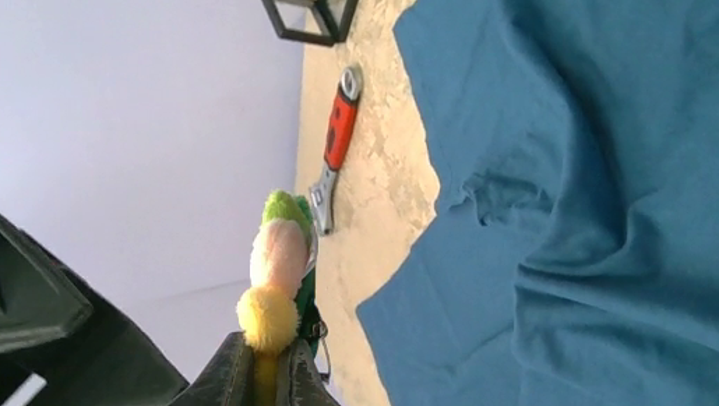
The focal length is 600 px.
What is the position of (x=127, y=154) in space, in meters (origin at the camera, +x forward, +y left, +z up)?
(0.800, 0.316, 0.067)

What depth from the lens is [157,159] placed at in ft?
2.71

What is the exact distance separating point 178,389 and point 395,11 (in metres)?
0.42

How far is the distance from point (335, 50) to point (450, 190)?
26.0 cm

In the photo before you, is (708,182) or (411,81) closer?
(708,182)

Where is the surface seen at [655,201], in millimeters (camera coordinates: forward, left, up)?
(342, -159, 0)

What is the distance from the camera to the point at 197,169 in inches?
34.11

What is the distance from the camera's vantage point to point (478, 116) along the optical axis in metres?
0.48

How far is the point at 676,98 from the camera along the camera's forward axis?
1.065 ft

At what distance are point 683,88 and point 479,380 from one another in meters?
0.30

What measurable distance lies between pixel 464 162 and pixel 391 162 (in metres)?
0.13

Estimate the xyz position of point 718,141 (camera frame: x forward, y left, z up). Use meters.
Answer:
(0.308, -0.171, 0.029)

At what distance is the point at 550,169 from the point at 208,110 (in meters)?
0.53

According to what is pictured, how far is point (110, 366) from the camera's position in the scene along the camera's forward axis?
9.94 inches

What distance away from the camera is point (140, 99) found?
2.507 feet

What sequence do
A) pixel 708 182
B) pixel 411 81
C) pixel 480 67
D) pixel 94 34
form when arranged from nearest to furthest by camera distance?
pixel 708 182
pixel 480 67
pixel 411 81
pixel 94 34

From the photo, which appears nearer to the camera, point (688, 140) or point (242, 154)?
point (688, 140)

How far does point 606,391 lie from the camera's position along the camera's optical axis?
14.55 inches

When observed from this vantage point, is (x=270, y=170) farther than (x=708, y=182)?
Yes

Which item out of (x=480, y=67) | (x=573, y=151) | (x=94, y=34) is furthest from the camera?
(x=94, y=34)

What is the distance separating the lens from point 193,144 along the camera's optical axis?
840mm

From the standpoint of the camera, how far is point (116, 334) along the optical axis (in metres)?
0.26

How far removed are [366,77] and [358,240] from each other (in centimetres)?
19.5
